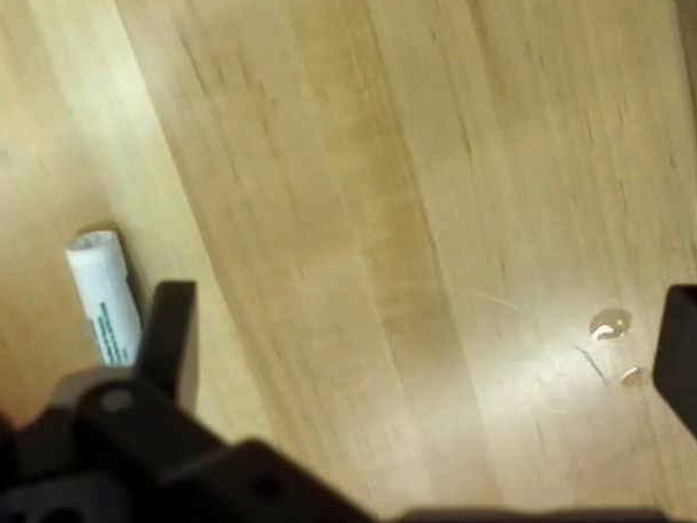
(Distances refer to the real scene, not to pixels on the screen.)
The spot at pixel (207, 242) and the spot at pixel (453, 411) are 4.6 inches apart.
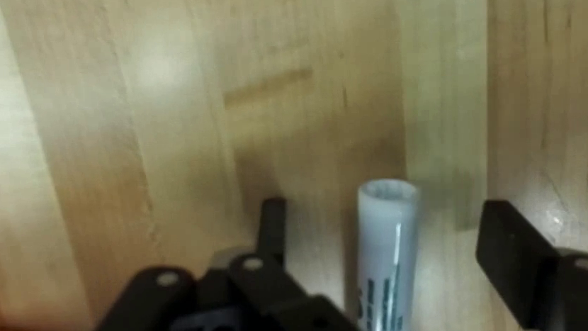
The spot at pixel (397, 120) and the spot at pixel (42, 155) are 4.1 inches apart.
